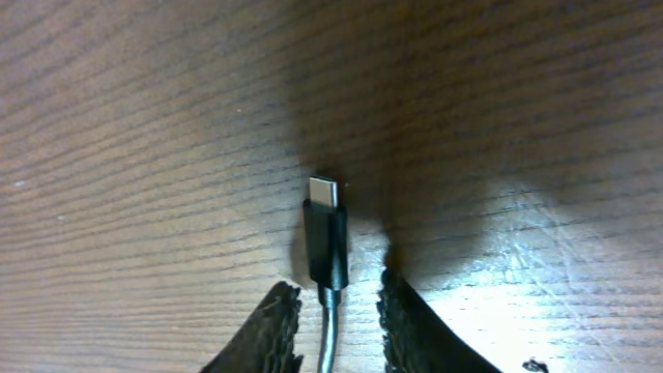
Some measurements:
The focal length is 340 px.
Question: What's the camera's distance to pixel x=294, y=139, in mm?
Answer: 84 mm.

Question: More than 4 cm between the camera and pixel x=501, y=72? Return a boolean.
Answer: True

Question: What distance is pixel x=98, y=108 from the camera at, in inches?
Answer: 3.8 in.

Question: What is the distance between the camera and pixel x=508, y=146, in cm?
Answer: 7.2 cm.

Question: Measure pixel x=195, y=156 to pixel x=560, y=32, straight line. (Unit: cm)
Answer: 8.9 cm.

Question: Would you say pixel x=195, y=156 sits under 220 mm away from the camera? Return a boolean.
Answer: True

